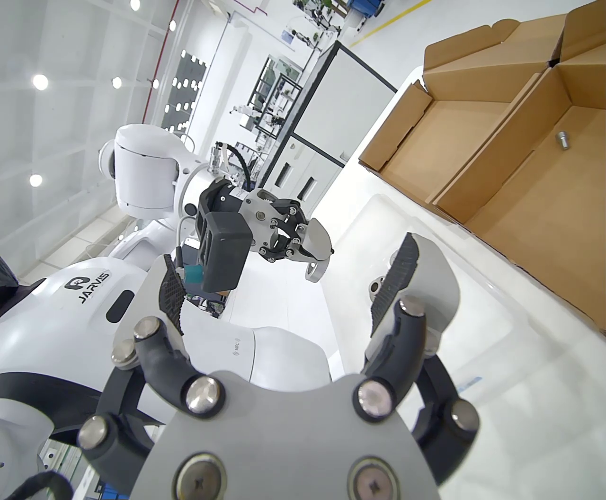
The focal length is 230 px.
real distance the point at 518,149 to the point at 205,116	686cm
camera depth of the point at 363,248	46cm
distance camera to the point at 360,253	46cm
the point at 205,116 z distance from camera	583cm
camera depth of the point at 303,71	524cm
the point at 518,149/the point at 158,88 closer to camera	the point at 518,149
